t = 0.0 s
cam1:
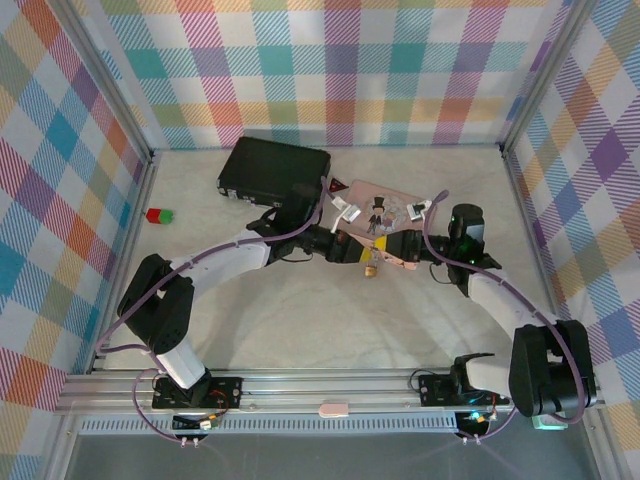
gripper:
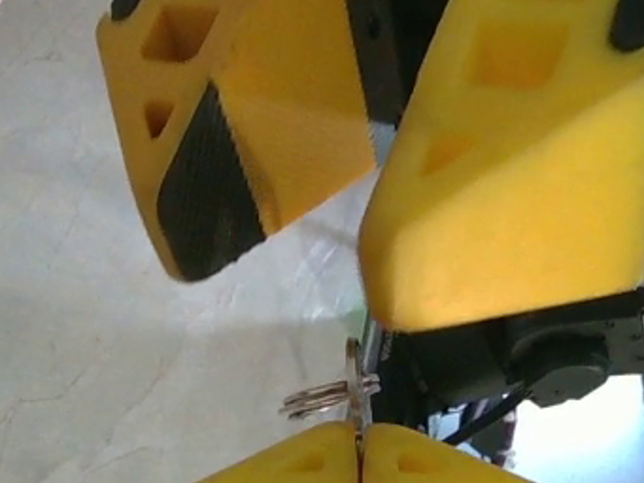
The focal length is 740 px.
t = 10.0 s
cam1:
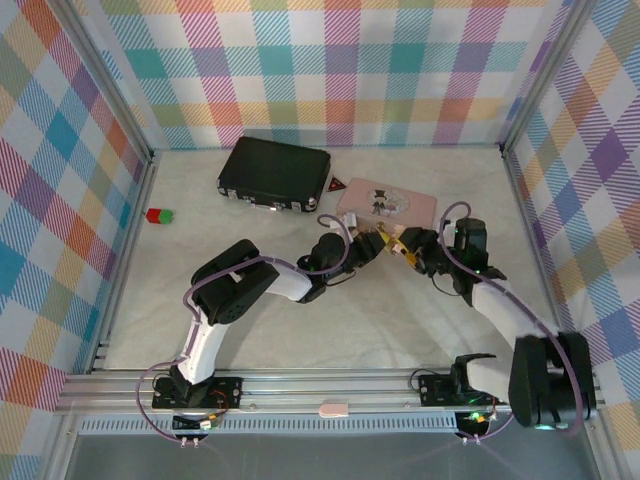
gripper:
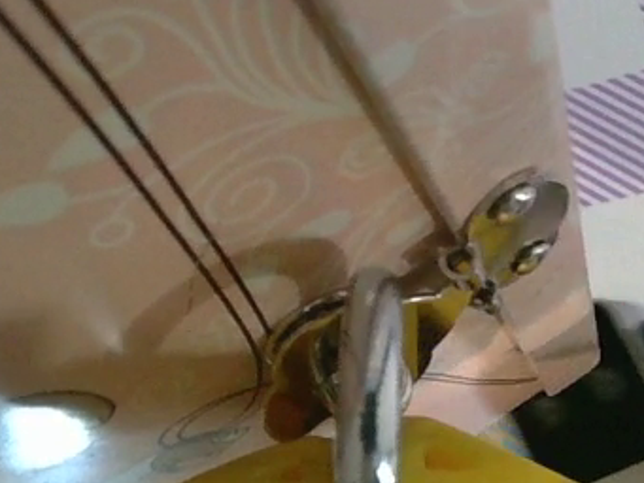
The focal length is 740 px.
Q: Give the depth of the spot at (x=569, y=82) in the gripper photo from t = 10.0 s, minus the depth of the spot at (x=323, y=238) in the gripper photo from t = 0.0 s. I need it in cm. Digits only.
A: 10.8
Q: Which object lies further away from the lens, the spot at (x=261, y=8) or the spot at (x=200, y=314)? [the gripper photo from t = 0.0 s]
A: spot at (x=200, y=314)
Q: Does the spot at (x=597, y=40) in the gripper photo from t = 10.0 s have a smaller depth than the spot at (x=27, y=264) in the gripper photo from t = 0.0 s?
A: nope
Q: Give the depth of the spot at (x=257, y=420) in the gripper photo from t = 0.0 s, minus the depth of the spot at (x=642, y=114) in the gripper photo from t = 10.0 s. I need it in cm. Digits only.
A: -17.4
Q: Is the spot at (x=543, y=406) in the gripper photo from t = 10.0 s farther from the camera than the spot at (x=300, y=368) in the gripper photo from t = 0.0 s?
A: nope
